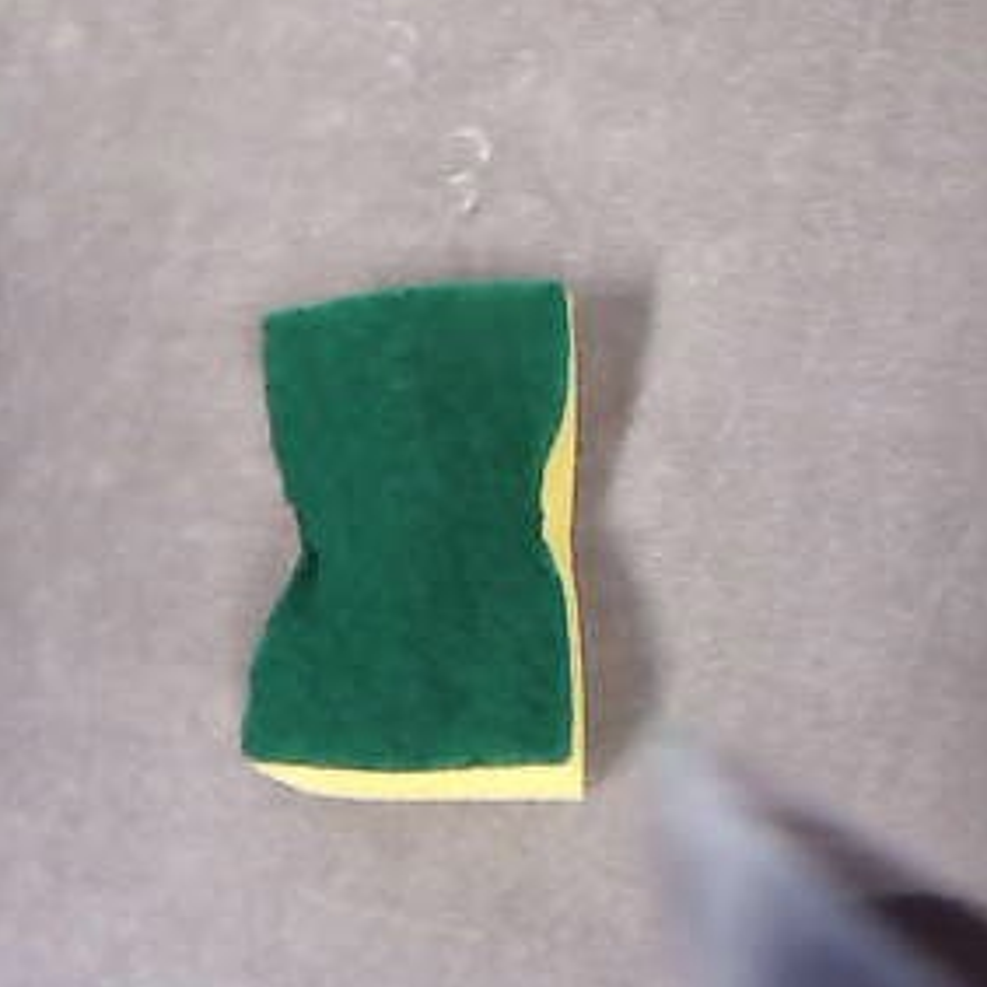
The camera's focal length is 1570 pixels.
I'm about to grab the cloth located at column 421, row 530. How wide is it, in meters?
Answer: 0.056 m
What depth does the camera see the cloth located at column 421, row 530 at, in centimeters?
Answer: 30.9 cm
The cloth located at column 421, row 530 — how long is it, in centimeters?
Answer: 10.3 cm
